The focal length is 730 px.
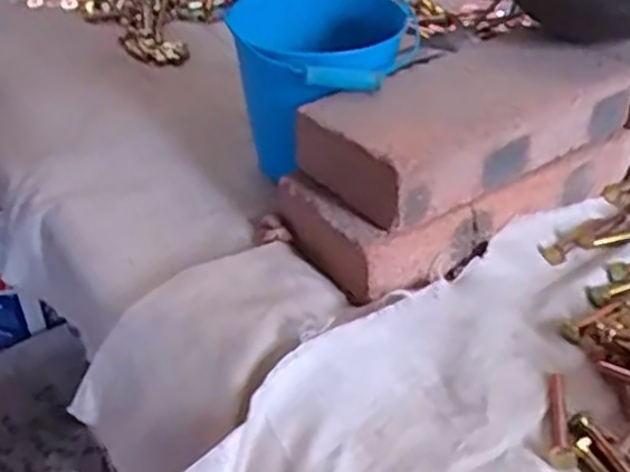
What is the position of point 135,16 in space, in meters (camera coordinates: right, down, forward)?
(-0.208, -0.256, 0.841)

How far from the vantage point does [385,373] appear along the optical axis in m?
0.434

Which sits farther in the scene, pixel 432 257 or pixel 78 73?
pixel 78 73

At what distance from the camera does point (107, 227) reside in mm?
538

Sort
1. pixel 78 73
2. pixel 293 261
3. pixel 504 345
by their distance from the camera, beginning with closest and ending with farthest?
pixel 504 345 < pixel 293 261 < pixel 78 73

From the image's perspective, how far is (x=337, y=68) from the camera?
51.3 cm

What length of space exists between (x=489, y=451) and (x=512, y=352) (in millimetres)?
77

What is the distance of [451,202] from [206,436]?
21.5 cm

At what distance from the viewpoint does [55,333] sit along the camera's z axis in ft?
3.281

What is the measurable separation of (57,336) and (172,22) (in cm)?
45.9

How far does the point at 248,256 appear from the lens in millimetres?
505

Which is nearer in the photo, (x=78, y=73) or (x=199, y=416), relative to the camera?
(x=199, y=416)

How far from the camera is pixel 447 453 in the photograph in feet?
1.311

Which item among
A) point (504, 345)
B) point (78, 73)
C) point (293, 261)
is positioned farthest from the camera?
point (78, 73)

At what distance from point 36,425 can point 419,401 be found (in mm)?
748

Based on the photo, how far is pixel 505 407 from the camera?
16.39 inches

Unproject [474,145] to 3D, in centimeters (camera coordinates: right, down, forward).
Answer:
(10.1, -5.8, 47.0)

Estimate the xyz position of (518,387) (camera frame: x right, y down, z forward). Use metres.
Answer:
(0.119, 0.089, 0.434)

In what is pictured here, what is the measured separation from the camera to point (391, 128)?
47.6 centimetres

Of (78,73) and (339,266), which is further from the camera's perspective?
(78,73)

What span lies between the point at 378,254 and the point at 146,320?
0.152 m

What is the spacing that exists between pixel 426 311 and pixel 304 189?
12.5cm

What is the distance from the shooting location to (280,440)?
408 mm
